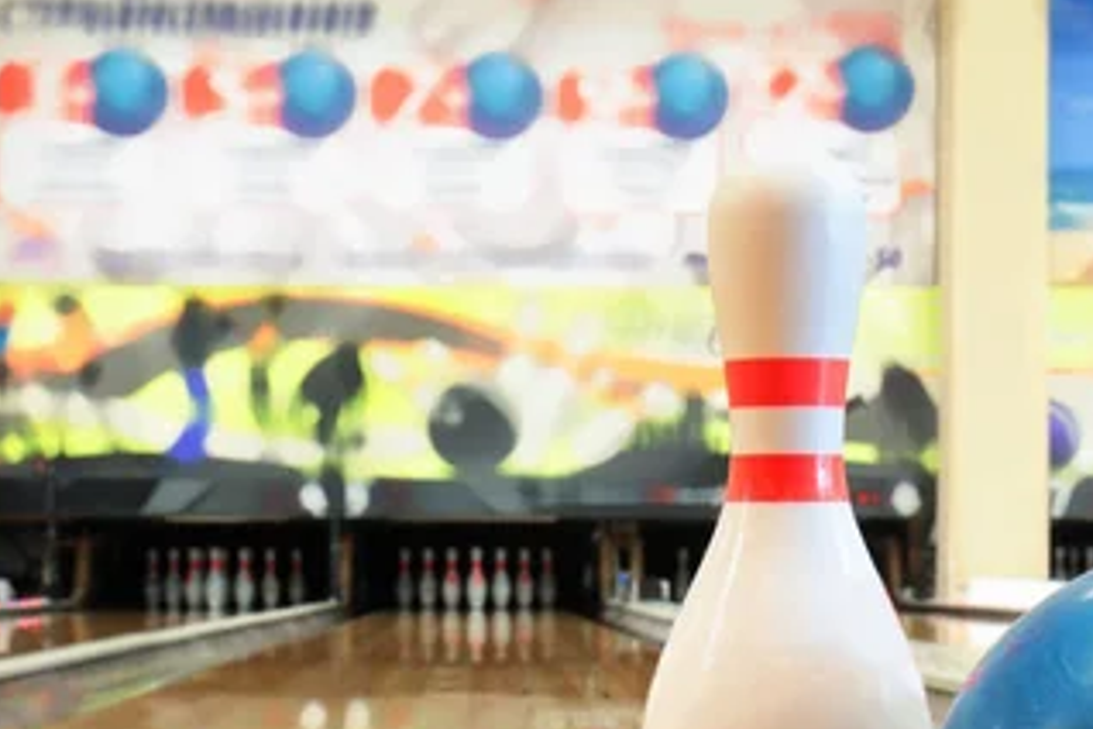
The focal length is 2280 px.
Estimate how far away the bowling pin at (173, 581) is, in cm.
833.6
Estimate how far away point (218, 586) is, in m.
8.383
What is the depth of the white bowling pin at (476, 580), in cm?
851.6
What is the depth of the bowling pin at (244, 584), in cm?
842.2
